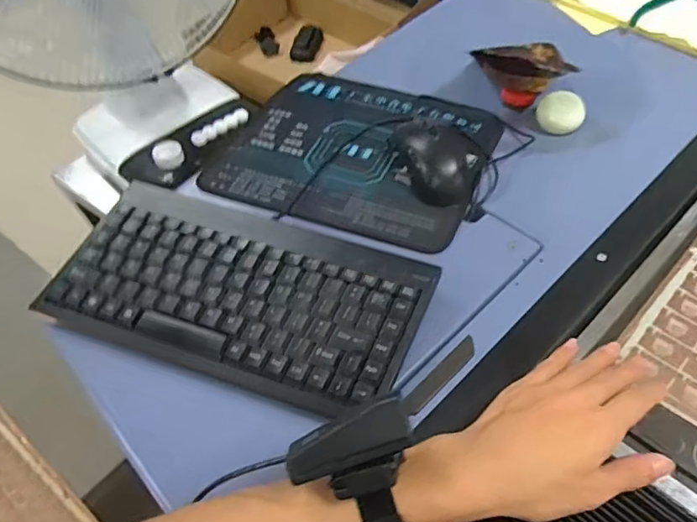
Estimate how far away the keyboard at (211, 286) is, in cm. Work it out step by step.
Opposite edges: (78, 248), (404, 360)
Physical span ≈ 27.8 cm
Apparent span = √((404 - 78)² + (360 - 248)²) = 345 px
Focal length ≈ 560 px
Depth = focal length · physical span / apparent span = 560 · 27.8 / 345 = 45.1 cm
